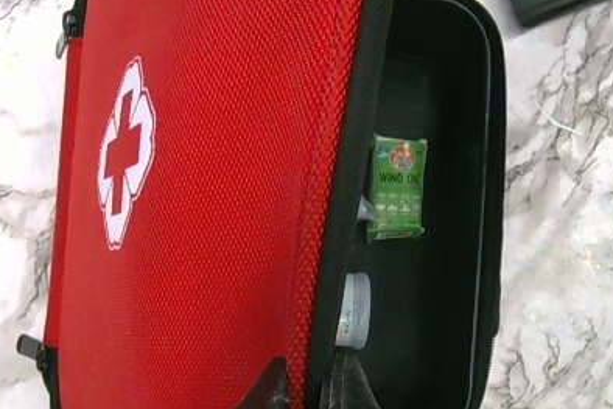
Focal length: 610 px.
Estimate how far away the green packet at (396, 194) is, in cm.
37.6
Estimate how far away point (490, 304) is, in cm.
33.1
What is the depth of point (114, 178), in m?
0.205
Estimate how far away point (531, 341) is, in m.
0.412
